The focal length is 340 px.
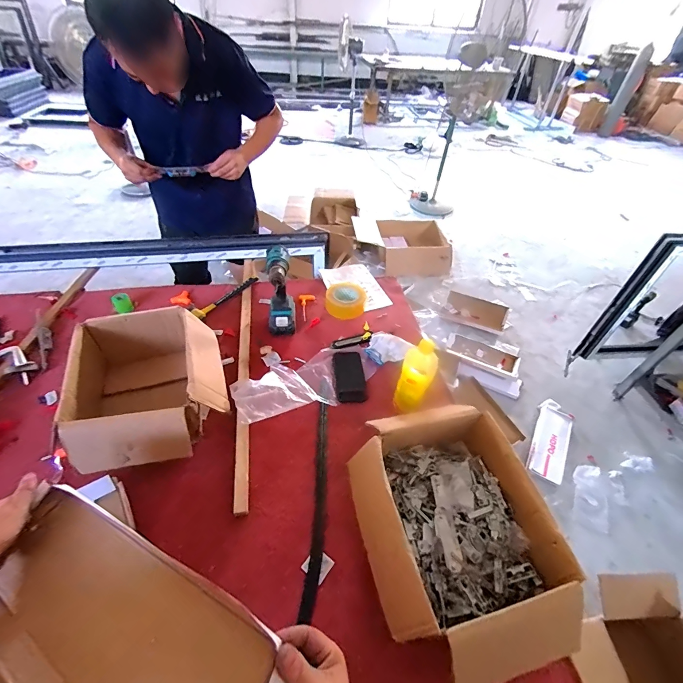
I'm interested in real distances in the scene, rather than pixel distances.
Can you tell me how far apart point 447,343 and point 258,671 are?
201.1 cm

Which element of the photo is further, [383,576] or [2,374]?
[2,374]

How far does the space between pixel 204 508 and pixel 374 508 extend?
34.2 cm

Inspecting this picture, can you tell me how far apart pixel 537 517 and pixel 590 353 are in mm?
1664

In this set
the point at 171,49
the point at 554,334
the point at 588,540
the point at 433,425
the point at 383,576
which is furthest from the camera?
the point at 554,334

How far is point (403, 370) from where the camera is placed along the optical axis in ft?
2.49

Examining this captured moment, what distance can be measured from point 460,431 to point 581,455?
1.48m

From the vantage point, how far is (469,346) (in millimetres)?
2169

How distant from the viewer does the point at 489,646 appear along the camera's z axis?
1.476 ft

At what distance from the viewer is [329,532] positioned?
0.65 meters

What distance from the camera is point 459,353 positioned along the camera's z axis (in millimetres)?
2093

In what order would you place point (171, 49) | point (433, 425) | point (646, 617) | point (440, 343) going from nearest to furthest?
point (433, 425), point (171, 49), point (646, 617), point (440, 343)

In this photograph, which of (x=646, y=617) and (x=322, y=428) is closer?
(x=322, y=428)

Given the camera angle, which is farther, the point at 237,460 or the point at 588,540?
the point at 588,540

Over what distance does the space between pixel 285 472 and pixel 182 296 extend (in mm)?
681

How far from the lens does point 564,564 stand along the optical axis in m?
0.50

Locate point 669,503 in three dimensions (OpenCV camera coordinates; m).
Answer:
(1.644, 0.811, 1.697)

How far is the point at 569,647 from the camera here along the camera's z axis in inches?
19.45

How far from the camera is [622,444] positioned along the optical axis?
189.1 centimetres

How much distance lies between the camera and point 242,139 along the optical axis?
129.9cm

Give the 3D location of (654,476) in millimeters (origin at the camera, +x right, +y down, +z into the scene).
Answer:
(1636, 704, 1768)

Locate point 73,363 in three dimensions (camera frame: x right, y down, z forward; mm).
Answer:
(-574, 48, 726)

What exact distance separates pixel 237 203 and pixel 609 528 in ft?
6.87
